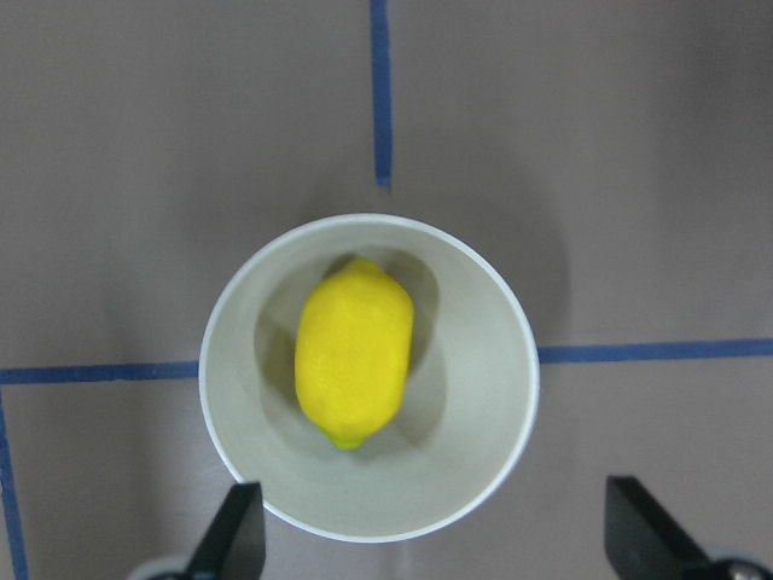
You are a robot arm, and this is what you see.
Prompt: I need the width of the bowl at pixel (454, 440). Report lengths in inches.
Response: 6.0

Prompt: How far off is the bowl at pixel (454, 440) from whoever took this picture, in inches?
Response: 11.8

